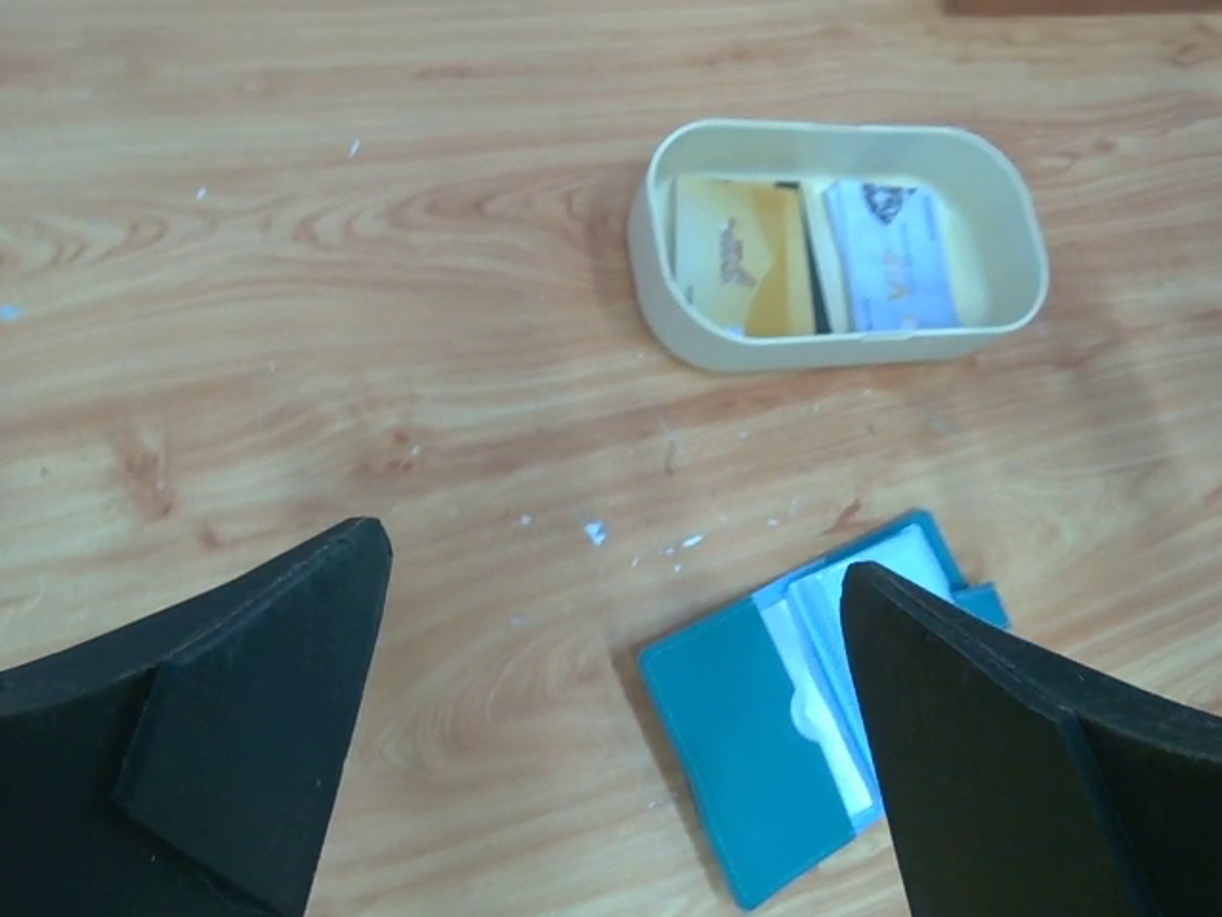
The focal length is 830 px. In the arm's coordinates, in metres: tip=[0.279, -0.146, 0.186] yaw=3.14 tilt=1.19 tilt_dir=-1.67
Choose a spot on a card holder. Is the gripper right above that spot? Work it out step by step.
Card holder: pixel (749, 682)
Where the gripper would land: (490, 647)
Error right in the picture ≈ 0.101 m
Error up in the picture ≈ -0.011 m
Picture right, in the arm's axes = (cos(yaw), sin(yaw)) = (cos(3.14), sin(3.14)) = (-1.000, 0.002)
Picture up, in the arm's axes = (-sin(yaw), cos(yaw)) = (-0.002, -1.000)
Move = error right × picture right + error up × picture up = 0.101 × (-1.000, 0.002) + (-0.011) × (-0.002, -1.000) = (-0.101, 0.011) m
New position = tip + move = (0.279, -0.146) + (-0.101, 0.011) = (0.178, -0.135) m
Length of the move = √((-0.101)² + 0.011²) = 0.102 m
Lined up (within 0.02 m)? 0.102 ≥ 0.02, so no
